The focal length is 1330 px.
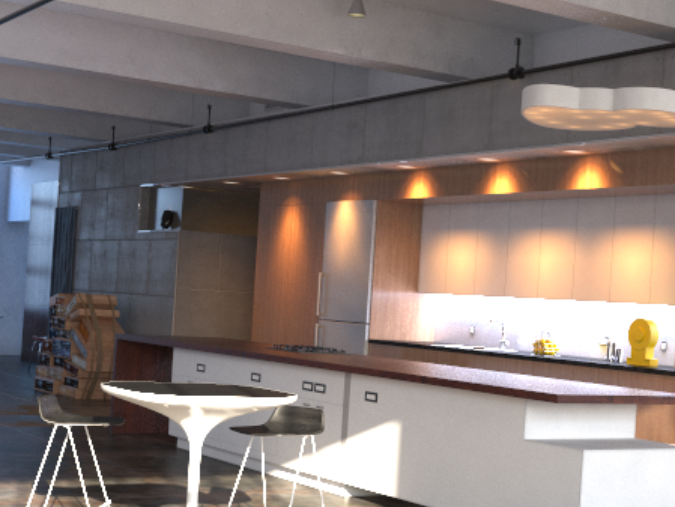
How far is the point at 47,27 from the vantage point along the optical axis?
13.0m

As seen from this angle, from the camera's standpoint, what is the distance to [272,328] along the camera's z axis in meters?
15.1

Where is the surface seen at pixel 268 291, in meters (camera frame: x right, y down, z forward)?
(-0.77, 0.43, 15.26)

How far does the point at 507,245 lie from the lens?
12390 millimetres

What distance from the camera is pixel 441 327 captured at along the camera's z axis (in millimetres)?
13632

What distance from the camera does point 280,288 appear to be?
15.0 m

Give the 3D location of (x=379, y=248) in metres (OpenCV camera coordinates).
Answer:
(0.43, -0.04, 13.40)

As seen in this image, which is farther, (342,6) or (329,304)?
(329,304)

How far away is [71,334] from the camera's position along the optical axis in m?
17.1

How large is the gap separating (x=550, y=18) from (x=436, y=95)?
119 cm

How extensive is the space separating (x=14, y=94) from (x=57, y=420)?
934cm

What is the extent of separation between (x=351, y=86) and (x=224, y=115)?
2895 millimetres

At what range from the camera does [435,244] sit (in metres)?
13.4

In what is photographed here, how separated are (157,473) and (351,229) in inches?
162

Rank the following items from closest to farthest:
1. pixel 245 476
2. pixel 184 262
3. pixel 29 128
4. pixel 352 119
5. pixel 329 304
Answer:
1. pixel 245 476
2. pixel 352 119
3. pixel 329 304
4. pixel 184 262
5. pixel 29 128

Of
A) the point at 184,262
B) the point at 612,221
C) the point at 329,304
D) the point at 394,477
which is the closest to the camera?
the point at 394,477

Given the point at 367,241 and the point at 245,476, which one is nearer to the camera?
the point at 245,476

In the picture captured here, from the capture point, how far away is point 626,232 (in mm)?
11003

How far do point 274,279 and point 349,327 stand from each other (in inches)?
73.3

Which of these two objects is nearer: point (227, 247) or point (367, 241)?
point (367, 241)

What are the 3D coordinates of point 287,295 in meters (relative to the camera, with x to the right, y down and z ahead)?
(-0.54, 0.47, 14.86)

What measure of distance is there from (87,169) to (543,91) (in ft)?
39.7

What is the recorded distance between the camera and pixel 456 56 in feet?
38.9
